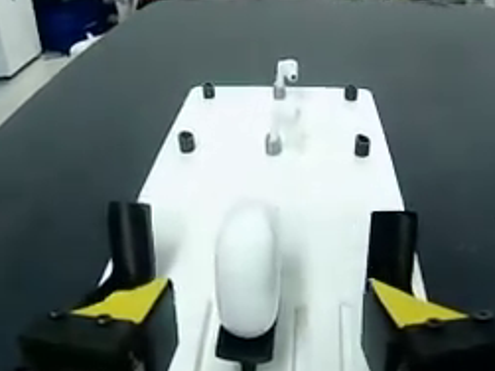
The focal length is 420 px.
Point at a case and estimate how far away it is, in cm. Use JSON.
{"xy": [247, 267], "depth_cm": 13.7}
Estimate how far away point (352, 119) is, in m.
0.320
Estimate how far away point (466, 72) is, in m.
0.425
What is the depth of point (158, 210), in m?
0.234
